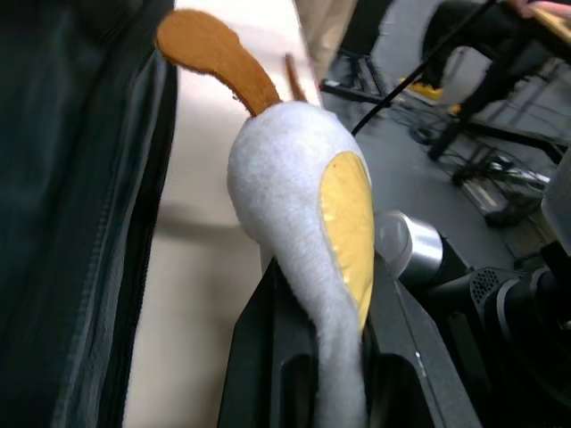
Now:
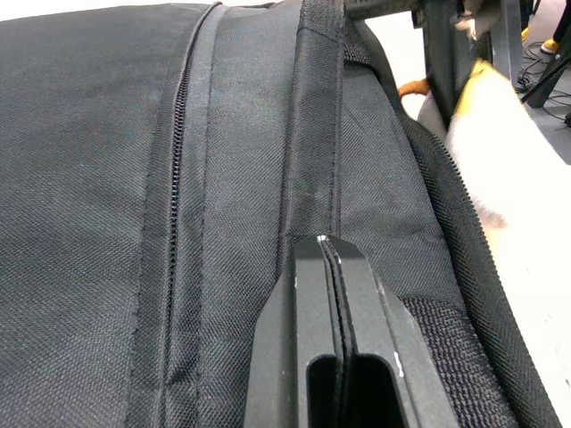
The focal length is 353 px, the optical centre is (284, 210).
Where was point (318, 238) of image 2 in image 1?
moved
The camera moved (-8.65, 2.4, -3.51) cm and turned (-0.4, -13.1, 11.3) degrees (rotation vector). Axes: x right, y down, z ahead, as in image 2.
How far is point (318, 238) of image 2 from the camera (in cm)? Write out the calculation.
Same point in image 1: it moved, so can't triangulate
Depth by eye: about 8.4 cm
